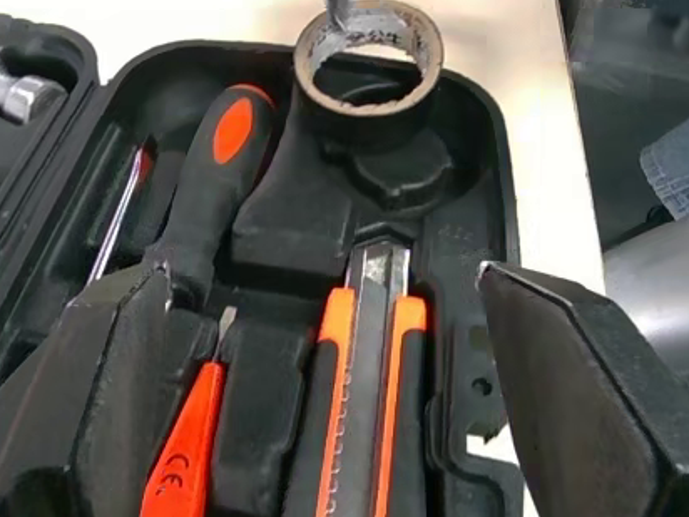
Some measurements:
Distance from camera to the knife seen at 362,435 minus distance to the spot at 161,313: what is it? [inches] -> about 2.7 inches
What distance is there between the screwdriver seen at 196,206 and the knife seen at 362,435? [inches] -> about 3.5 inches
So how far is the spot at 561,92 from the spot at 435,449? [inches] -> about 6.8 inches
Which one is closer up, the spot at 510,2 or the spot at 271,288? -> the spot at 271,288
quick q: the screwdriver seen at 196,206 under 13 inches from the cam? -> yes
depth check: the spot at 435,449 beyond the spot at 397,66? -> no
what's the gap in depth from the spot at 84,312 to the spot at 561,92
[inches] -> about 8.0 inches
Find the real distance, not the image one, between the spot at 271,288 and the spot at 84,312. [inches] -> about 5.1 inches
